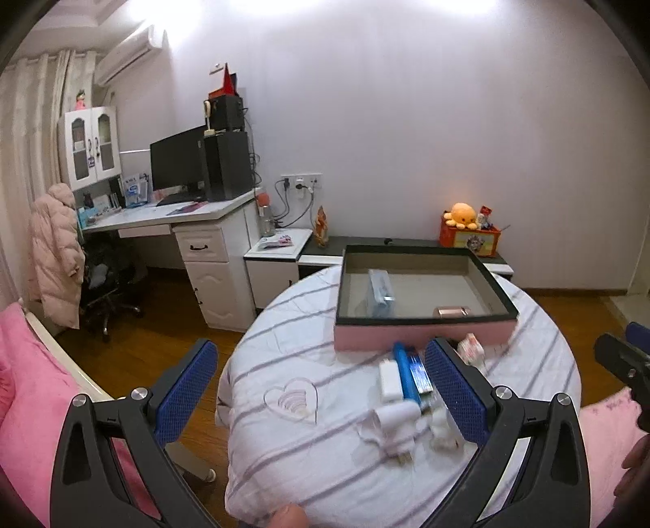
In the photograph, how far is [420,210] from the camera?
54.86 inches

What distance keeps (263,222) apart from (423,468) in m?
1.454

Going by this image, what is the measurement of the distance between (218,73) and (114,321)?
189.1cm

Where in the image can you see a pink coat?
(55, 252)

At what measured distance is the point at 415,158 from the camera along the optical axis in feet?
4.134

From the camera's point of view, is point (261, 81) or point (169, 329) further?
point (169, 329)

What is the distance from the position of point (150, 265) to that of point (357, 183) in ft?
6.840

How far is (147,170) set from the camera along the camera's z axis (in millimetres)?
1623

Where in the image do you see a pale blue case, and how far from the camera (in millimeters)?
(380, 293), 367 millimeters

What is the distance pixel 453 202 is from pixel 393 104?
674 millimetres

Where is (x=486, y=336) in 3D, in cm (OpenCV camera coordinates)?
(24.9, 10.3, 30.2)

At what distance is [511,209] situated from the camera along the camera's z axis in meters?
1.241

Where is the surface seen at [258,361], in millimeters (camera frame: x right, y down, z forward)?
(-84, 131, 325)

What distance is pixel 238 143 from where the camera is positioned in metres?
1.226

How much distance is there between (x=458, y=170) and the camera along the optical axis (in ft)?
4.042

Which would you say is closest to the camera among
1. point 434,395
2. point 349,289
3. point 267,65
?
point 434,395

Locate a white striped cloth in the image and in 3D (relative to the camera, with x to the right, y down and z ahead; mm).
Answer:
[309,459], at (-9, 196, 200)

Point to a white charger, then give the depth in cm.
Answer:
[390,380], 25.0 cm

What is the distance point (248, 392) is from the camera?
27.9 centimetres

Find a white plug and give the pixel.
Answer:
[396,423]

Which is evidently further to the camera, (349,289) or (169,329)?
(169,329)

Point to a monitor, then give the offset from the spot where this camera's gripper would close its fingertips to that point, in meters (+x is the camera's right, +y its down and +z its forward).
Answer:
[179,163], offset (-0.909, -0.717, 1.219)

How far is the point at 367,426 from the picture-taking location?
0.232m
